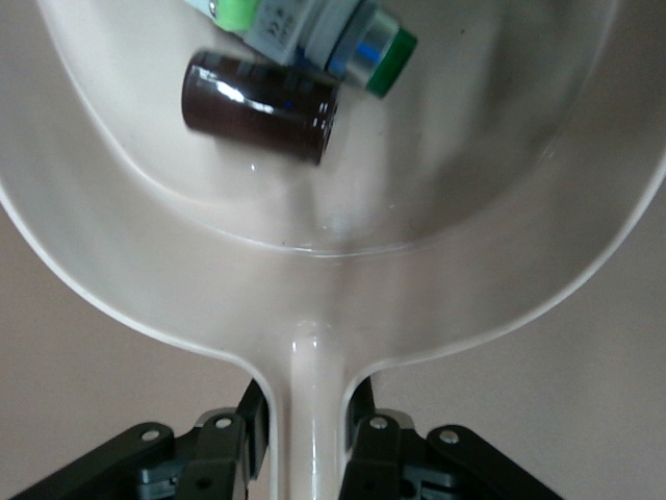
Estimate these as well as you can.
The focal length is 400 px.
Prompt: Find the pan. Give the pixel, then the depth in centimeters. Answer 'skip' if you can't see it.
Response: (312,280), 18.2 cm

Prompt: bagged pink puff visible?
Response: no

